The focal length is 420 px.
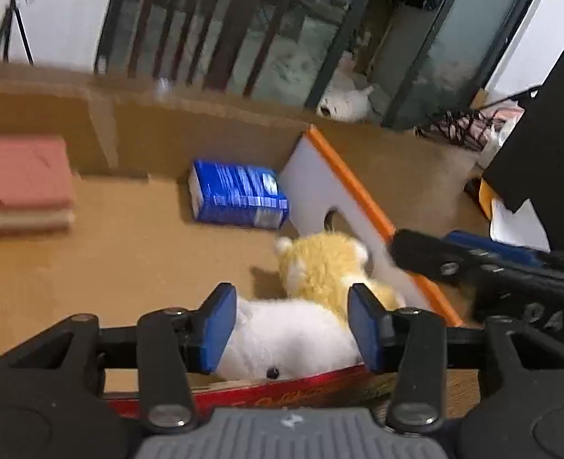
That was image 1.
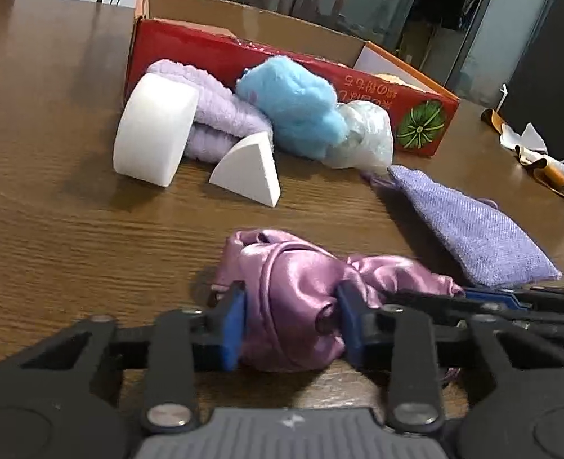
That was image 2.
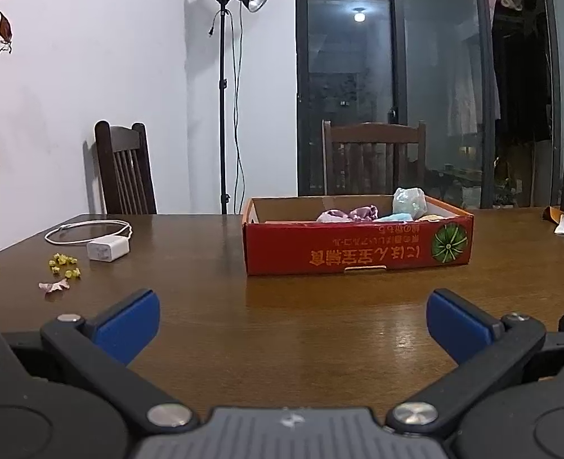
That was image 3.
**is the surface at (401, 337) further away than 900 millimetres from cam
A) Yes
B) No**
B)

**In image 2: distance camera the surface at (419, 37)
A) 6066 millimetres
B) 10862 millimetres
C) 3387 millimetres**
C)

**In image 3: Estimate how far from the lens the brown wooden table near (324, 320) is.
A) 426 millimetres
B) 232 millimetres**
A)

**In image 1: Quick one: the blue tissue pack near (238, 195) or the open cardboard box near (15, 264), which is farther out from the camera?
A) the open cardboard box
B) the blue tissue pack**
B)

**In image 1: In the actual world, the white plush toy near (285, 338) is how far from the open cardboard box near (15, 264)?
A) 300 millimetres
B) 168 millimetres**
B)

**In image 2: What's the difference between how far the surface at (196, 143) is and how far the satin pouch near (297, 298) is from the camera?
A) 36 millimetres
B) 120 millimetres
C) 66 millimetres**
B)

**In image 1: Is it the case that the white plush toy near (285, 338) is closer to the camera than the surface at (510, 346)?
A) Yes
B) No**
B)

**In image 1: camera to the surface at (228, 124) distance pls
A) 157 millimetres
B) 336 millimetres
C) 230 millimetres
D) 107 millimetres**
B)

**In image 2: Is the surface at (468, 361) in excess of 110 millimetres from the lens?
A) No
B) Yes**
A)

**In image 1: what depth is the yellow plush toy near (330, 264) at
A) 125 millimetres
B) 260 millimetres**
B)

